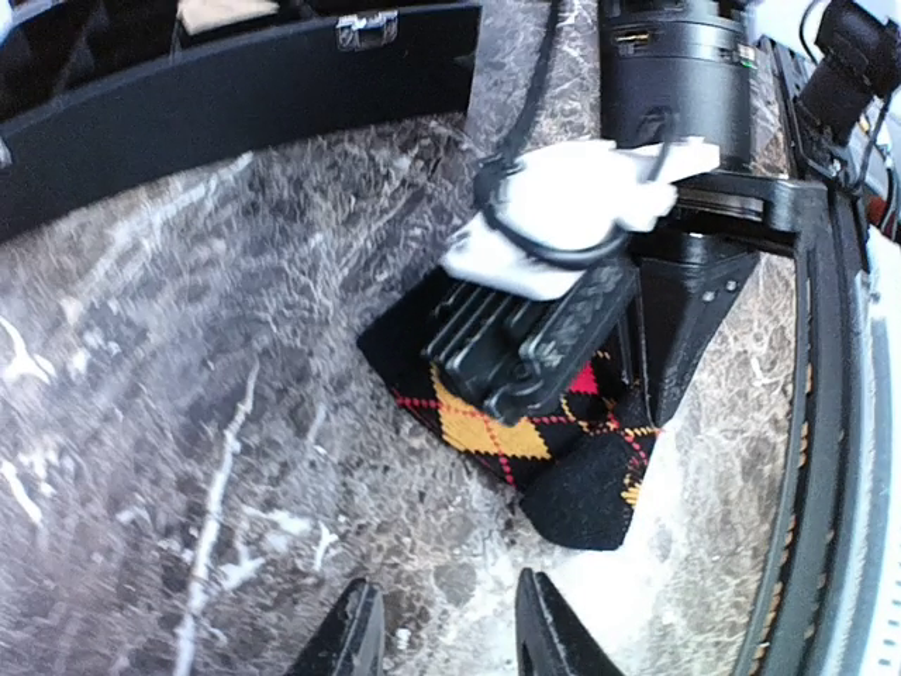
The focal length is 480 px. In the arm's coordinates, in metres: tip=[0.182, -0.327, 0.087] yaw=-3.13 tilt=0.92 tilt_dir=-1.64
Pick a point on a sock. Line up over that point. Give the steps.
Sock: pixel (563, 458)
Where the gripper would land: (429, 589)
Gap right in the image ≈ 0.051 m
Gap up in the image ≈ 0.047 m
Image right, in the arm's axes = (cos(yaw), sin(yaw)) = (cos(-3.13), sin(-3.13)) = (-1.000, -0.012)
Image up, in the arm's axes = (-sin(yaw), cos(yaw)) = (0.012, -1.000)
Move = gap right · image right + gap up · image up = 0.051 · (-1.000, -0.012) + 0.047 · (0.012, -1.000) = (-0.050, -0.048) m
New position = tip + move = (0.182, -0.327) + (-0.050, -0.048) = (0.132, -0.375) m
Distance to move = √((-0.050)² + (-0.048)²) = 0.069 m
Lined up already (within 0.02 m)? 0.069 ≥ 0.02, so no
